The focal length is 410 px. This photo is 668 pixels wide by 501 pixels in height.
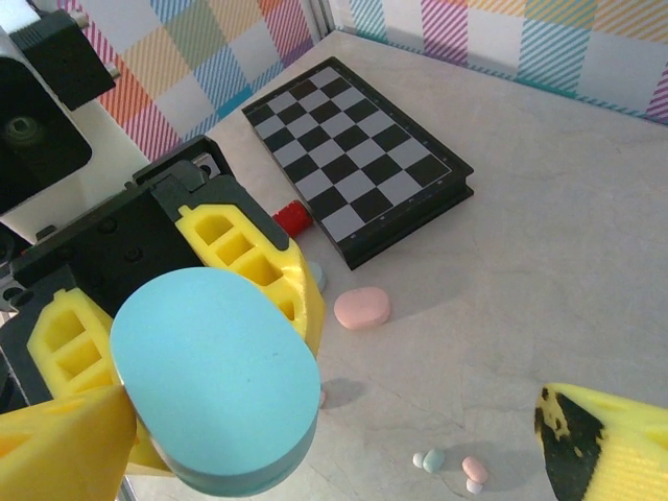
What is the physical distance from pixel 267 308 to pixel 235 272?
2.1 cm

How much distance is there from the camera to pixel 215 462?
87mm

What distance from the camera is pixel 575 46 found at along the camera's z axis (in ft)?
1.68

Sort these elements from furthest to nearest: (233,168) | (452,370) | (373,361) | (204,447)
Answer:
(233,168)
(373,361)
(452,370)
(204,447)

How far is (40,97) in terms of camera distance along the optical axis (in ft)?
0.34

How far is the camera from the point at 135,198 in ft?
0.47

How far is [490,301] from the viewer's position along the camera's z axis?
1.394ft

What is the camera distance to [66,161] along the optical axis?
0.388 feet

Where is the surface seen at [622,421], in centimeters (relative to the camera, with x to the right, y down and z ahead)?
(5.1, 2.9, 7.1)

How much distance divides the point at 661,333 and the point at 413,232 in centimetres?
25.6

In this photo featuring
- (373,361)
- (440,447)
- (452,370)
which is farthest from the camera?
(373,361)

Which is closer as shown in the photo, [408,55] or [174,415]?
[174,415]

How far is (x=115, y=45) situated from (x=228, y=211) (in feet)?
2.15

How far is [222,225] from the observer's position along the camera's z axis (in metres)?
0.14

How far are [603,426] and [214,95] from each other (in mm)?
829

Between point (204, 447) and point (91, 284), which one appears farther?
point (91, 284)

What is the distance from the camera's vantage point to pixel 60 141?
4.46 inches

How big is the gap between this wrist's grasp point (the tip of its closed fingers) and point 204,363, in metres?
0.03

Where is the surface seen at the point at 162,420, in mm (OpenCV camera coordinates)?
(-37, 37, 91)

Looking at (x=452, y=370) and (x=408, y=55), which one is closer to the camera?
(x=452, y=370)

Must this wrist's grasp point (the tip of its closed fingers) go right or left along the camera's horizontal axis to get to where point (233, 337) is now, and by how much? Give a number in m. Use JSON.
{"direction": "left", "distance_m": 0.025}

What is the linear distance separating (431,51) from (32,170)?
27.92 inches

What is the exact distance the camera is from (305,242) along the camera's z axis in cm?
53.7

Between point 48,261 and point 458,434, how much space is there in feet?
1.15

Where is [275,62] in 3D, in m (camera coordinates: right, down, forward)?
(-0.110, -0.388, 0.834)

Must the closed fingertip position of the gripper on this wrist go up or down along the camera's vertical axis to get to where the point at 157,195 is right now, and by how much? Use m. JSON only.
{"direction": "up", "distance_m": 0.055}

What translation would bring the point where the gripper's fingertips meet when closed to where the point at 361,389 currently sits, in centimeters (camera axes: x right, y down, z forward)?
(3.1, 10.4, 32.0)
